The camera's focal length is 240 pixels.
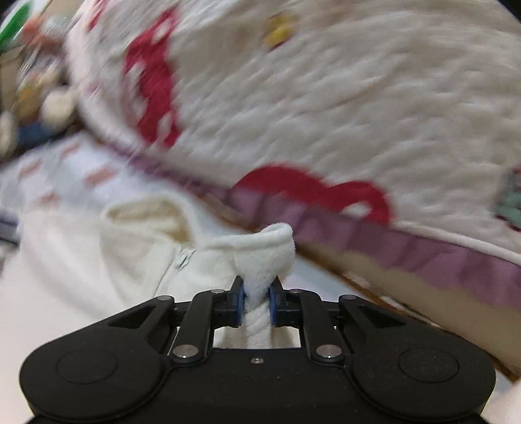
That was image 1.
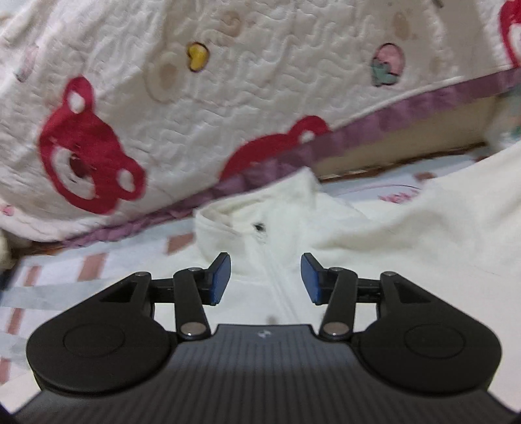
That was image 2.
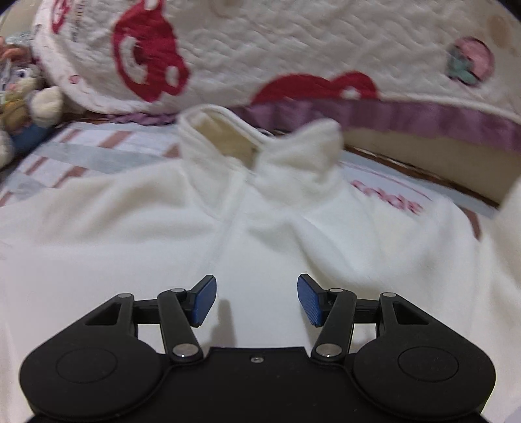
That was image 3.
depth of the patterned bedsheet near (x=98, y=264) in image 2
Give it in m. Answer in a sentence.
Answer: The camera depth at the patterned bedsheet near (x=98, y=264) in image 2 is 0.351 m.
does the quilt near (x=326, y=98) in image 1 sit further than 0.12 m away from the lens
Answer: yes
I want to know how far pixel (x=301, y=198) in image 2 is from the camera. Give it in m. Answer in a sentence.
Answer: The photo places pixel (x=301, y=198) in image 2 at a depth of 0.316 m.
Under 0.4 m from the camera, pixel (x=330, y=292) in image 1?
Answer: yes
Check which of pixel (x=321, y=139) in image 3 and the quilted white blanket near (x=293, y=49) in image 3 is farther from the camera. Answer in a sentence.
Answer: Between pixel (x=321, y=139) in image 3 and the quilted white blanket near (x=293, y=49) in image 3, the one lying at greater depth is the quilted white blanket near (x=293, y=49) in image 3.
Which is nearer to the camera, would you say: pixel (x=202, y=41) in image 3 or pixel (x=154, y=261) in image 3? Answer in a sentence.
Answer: Between pixel (x=202, y=41) in image 3 and pixel (x=154, y=261) in image 3, the one more in the foreground is pixel (x=154, y=261) in image 3.
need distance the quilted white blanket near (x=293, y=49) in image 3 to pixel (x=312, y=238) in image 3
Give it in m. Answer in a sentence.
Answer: The real-world distance between the quilted white blanket near (x=293, y=49) in image 3 and pixel (x=312, y=238) in image 3 is approximately 0.252 m.
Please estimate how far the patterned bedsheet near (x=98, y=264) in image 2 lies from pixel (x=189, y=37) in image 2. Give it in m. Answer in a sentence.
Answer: A straight line from the patterned bedsheet near (x=98, y=264) in image 2 to pixel (x=189, y=37) in image 2 would be 0.394 m long.
